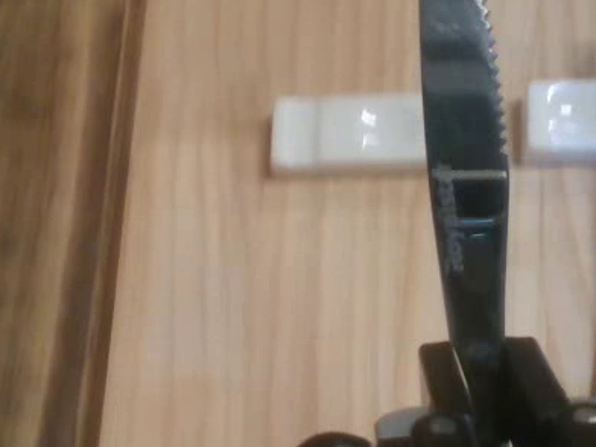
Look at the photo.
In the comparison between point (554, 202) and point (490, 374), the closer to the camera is point (490, 374).
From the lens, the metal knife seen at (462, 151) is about 16 cm away.
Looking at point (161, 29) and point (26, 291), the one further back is point (161, 29).
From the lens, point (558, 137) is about 39 cm away.
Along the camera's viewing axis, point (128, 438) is 39 cm out.
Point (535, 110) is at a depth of 39 cm.
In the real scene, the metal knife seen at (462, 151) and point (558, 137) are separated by 24 cm, point to point.
